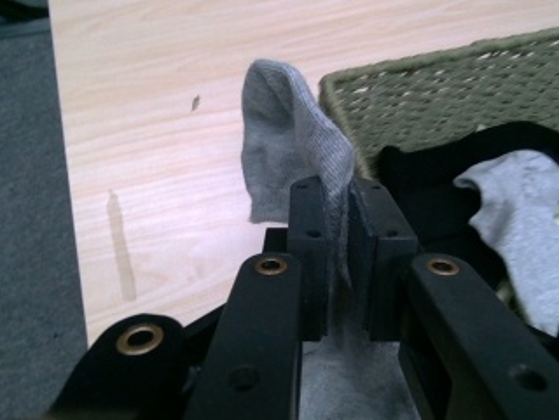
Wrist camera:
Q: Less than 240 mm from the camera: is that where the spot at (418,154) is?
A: no
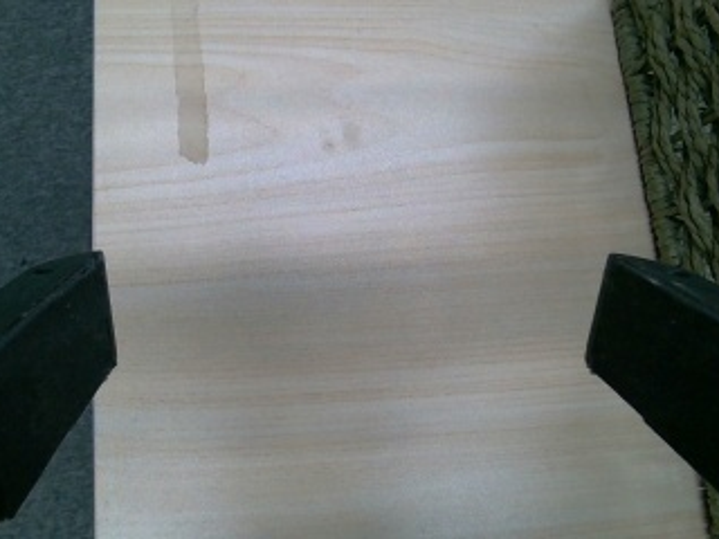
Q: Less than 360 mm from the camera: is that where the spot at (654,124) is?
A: yes
